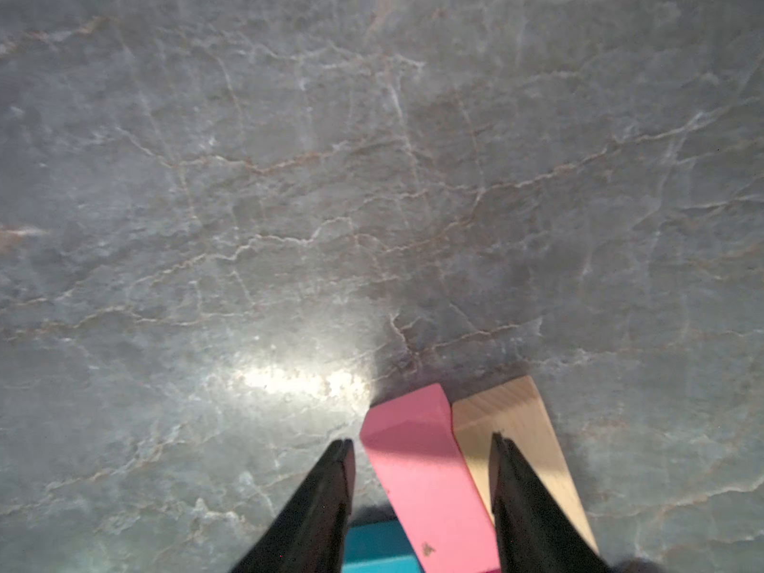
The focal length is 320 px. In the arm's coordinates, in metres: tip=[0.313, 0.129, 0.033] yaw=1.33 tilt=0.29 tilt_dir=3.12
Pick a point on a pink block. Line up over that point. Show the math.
Pink block: at (419, 475)
Where the gripper would land: (419, 456)
Offset right in the image: about -0.001 m
Offset up in the image: about -0.005 m
Image right, in the arm's axes = (cos(yaw), sin(yaw)) = (cos(1.33), sin(1.33)) = (0.238, 0.971)
Image up, in the arm's axes = (-sin(yaw), cos(yaw)) = (-0.971, 0.238)
Move = offset right * image right + offset up * image up = -0.001 * (0.238, 0.971) + (-0.005) * (-0.971, 0.238) = (0.005, -0.002) m
Goal = tip + move = (0.313, 0.129) + (0.005, -0.002) = (0.318, 0.127) m
Length of the move = sqrt(0.005^2 + (-0.002)^2) = 0.005 m
Lined up already (within 0.02 m)? 0.005 < 0.02, so yes
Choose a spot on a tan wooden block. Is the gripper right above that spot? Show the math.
Tan wooden block: at (509, 412)
Where the gripper would land: (419, 456)
Offset right in the image: about 0.027 m
Offset up in the image: about 0.012 m
Image right, in the arm's axes = (cos(yaw), sin(yaw)) = (cos(1.33), sin(1.33)) = (0.238, 0.971)
Image up, in the arm's axes = (-sin(yaw), cos(yaw)) = (-0.971, 0.238)
Move = offset right * image right + offset up * image up = 0.027 * (0.238, 0.971) + 0.012 * (-0.971, 0.238) = (-0.005, 0.029) m
Goal = tip + move = (0.313, 0.129) + (-0.005, 0.029) = (0.308, 0.158) m
Length of the move = sqrt((-0.005)^2 + 0.029^2) = 0.029 m
Lined up (within 0.02 m)? 0.029 >= 0.02, so no
